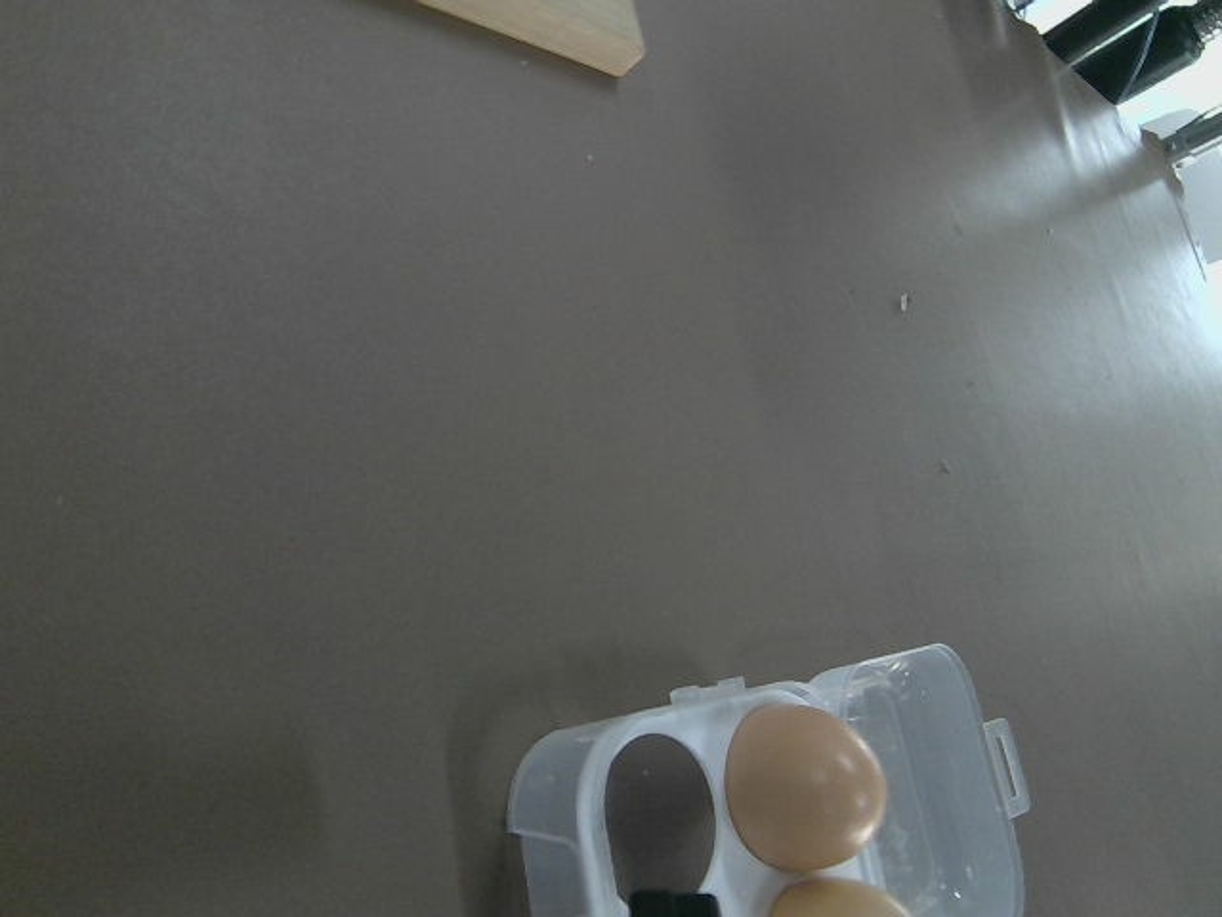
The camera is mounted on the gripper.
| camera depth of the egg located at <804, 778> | 22.5 centimeters |
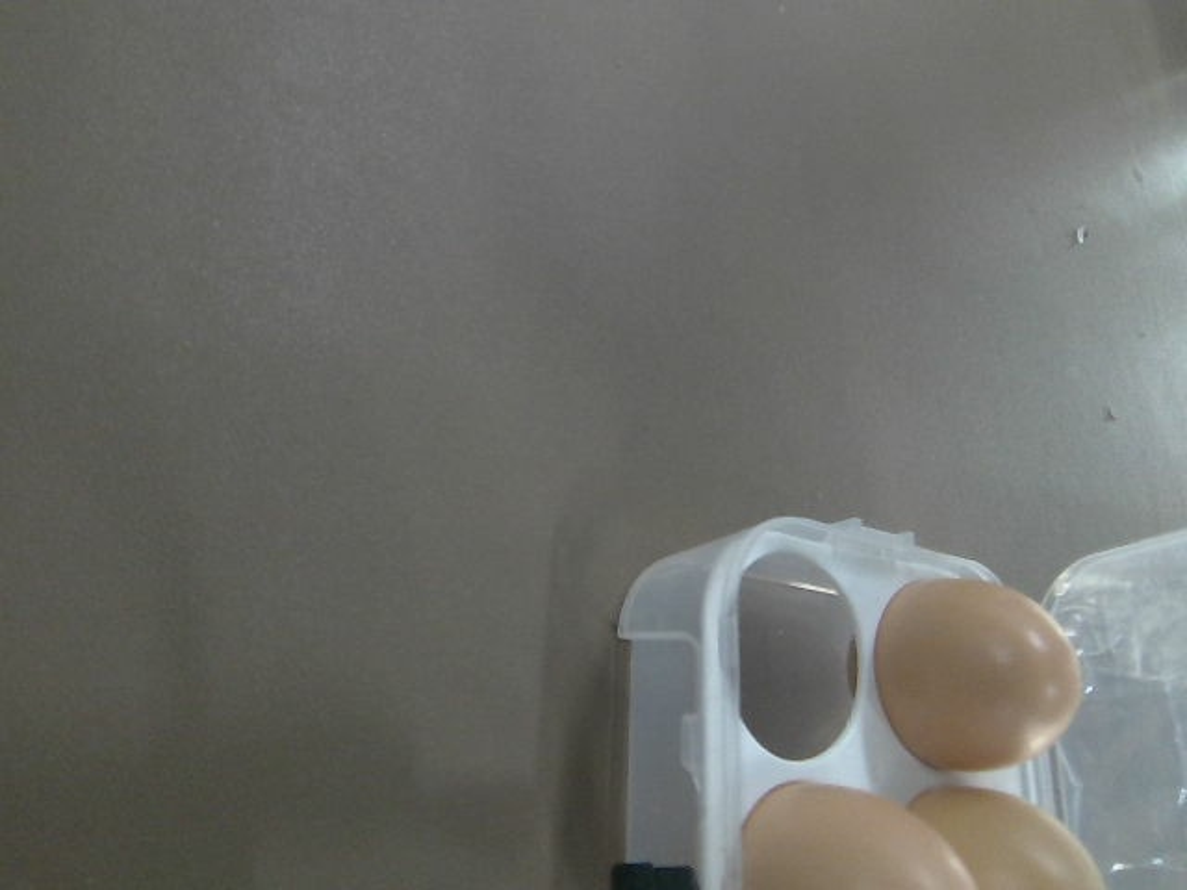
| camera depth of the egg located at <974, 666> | 18.5 centimeters |
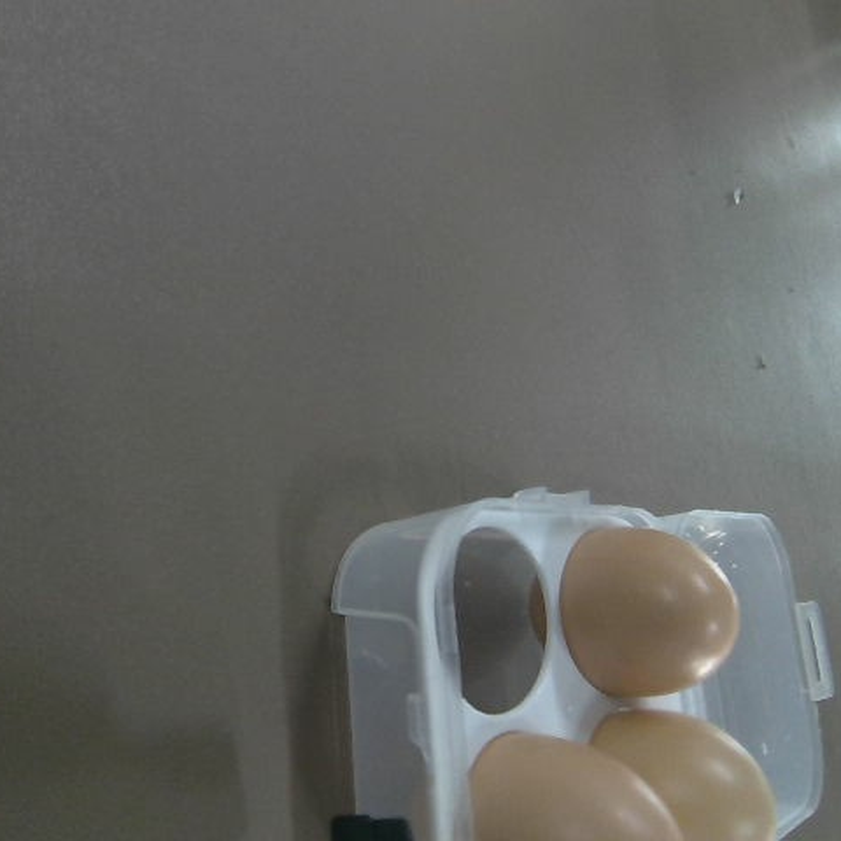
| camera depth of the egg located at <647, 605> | 19.2 centimeters |
